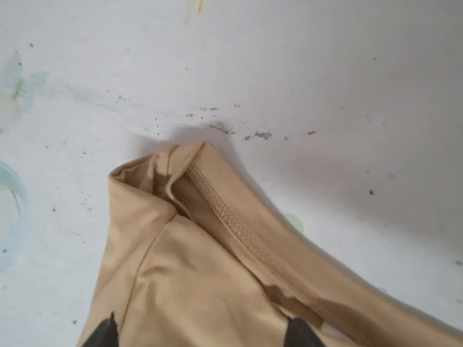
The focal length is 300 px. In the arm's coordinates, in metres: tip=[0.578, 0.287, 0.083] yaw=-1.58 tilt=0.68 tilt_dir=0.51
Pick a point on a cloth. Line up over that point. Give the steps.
Cloth: pixel (199, 274)
Going straight down, the gripper lands at: (245, 282)
Gap right in the picture: about -0.024 m
Gap up in the picture: about 0.002 m
Picture right, in the arm's axes = (cos(yaw), sin(yaw)) = (cos(-1.58), sin(-1.58)) = (-0.009, -1.000)
Picture up, in the arm's axes = (-sin(yaw), cos(yaw)) = (1.000, -0.009)
Move = gap right * picture right + gap up * picture up = -0.024 * (-0.009, -1.000) + 0.002 * (1.000, -0.009) = (0.002, 0.024) m
Goal = tip + move = (0.578, 0.287) + (0.002, 0.024) = (0.580, 0.311) m
Distance to move = sqrt(0.002^2 + 0.024^2) = 0.024 m
Lined up before moving (within 0.02 m)? 0.024 >= 0.02, so no
